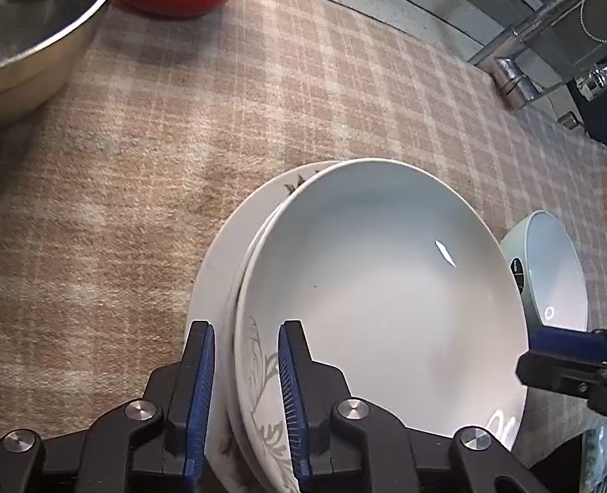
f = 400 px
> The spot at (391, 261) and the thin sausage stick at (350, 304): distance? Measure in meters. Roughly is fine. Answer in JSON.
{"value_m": null}
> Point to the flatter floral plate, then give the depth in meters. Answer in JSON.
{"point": [219, 266], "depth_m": 0.16}
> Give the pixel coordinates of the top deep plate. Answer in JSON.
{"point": [386, 292]}
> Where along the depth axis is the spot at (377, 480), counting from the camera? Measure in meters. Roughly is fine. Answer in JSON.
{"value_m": 0.06}
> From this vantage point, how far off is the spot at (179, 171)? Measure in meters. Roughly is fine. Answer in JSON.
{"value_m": 0.19}
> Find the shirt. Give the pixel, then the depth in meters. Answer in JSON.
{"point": null, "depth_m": null}
